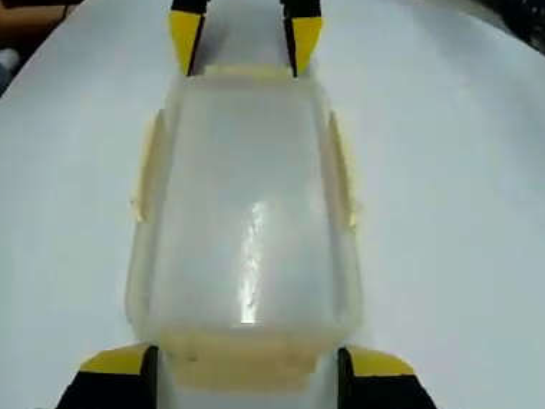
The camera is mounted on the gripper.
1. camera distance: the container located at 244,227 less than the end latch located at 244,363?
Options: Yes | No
No
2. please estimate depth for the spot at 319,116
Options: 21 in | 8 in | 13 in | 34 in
8 in
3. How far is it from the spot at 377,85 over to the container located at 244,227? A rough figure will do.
7 in
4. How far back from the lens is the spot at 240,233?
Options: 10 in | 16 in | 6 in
6 in
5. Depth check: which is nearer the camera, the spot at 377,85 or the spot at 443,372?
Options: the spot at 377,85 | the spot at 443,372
the spot at 443,372
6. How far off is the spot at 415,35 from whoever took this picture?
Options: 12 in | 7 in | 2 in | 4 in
12 in
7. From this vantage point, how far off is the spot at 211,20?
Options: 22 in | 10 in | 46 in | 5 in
10 in
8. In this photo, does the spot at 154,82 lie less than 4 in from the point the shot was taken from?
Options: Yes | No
No
